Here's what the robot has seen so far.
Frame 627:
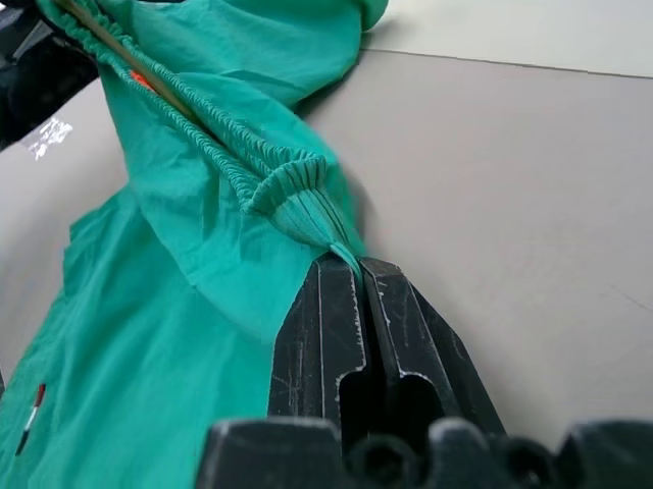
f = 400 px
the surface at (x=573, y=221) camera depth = 12.7 cm
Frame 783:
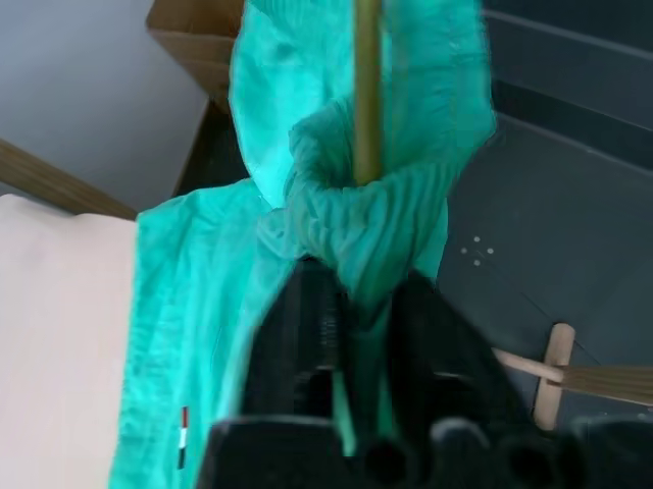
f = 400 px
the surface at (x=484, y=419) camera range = 6.2 cm
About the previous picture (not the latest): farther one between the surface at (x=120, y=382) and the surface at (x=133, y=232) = The surface at (x=133, y=232)
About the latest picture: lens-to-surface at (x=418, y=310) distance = 6.9 cm
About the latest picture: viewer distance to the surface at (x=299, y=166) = 9.0 cm
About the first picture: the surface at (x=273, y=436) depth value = 4.9 cm
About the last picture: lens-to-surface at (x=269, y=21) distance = 14.9 cm
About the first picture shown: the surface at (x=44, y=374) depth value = 21.6 cm
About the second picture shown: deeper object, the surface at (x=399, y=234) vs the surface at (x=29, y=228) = The surface at (x=29, y=228)
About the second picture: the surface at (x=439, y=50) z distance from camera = 10.7 cm
